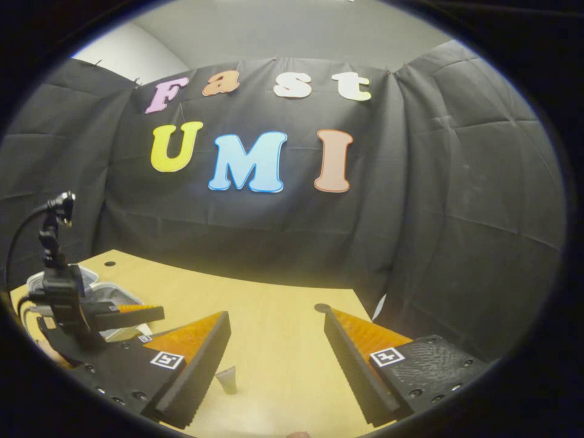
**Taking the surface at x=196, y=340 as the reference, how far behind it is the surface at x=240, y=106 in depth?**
70 centimeters

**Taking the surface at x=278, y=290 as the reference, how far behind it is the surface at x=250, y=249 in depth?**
18 centimeters

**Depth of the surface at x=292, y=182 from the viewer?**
79 centimeters

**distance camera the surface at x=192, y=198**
81 centimeters

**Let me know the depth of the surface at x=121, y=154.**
79 centimeters

